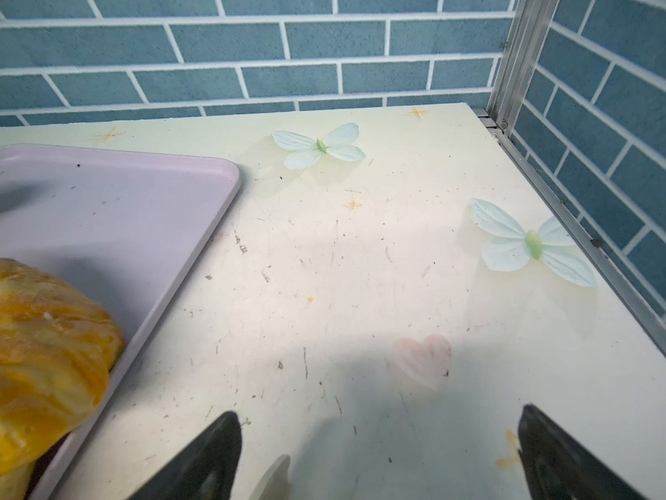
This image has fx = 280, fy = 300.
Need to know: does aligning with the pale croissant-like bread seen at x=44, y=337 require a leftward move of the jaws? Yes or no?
yes
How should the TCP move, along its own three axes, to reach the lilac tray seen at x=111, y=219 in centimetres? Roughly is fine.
22 centimeters to the left / 1 centimeter up / 17 centimeters forward
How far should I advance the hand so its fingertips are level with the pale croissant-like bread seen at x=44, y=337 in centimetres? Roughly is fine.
4 centimeters
